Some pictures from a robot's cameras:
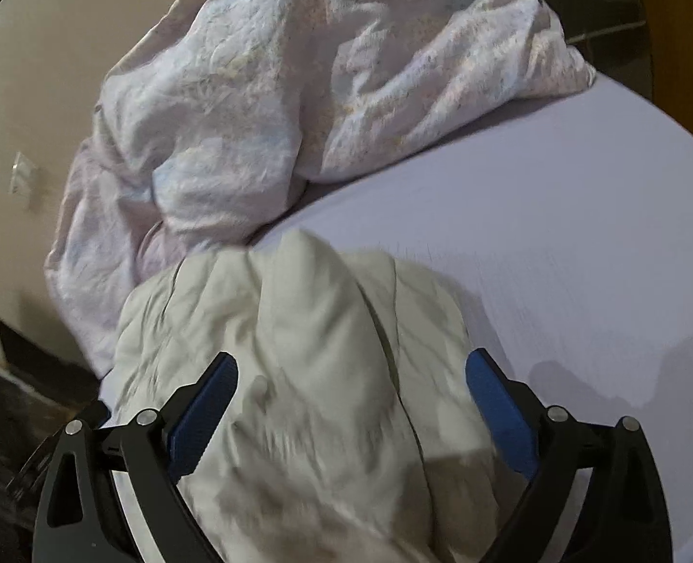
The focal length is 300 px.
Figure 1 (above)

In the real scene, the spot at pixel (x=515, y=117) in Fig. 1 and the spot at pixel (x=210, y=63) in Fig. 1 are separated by 32.1 cm, point to point.
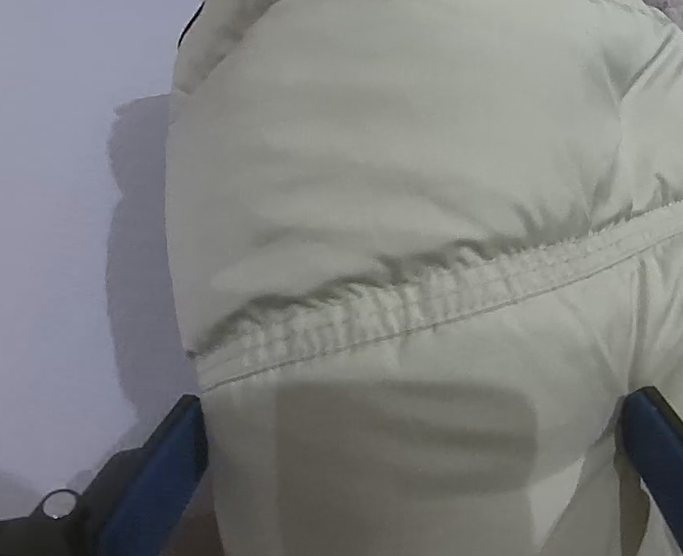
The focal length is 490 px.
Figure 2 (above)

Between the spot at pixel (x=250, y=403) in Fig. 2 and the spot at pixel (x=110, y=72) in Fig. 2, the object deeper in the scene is the spot at pixel (x=110, y=72) in Fig. 2.
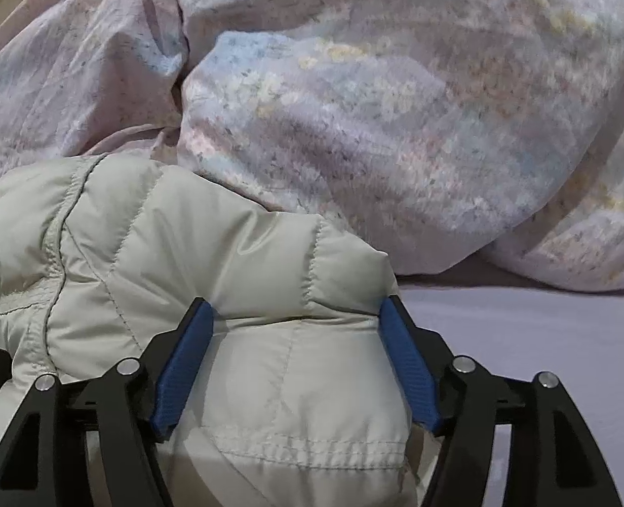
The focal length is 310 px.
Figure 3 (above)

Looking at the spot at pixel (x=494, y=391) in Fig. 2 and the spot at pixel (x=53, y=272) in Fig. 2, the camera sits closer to the spot at pixel (x=494, y=391) in Fig. 2.
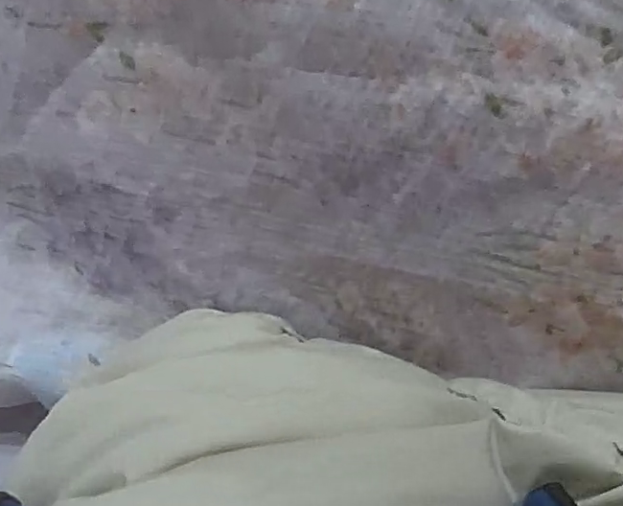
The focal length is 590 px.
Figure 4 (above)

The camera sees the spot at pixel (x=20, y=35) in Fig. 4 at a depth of 12.9 cm.
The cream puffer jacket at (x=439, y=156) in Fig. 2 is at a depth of 9.2 cm.
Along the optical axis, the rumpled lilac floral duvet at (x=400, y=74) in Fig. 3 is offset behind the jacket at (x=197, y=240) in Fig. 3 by 2.6 cm.
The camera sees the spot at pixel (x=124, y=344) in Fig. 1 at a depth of 21.5 cm.
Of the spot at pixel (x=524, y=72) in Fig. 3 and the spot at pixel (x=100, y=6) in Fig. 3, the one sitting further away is the spot at pixel (x=100, y=6) in Fig. 3.
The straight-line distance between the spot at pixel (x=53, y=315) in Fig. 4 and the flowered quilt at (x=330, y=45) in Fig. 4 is 10.2 cm.
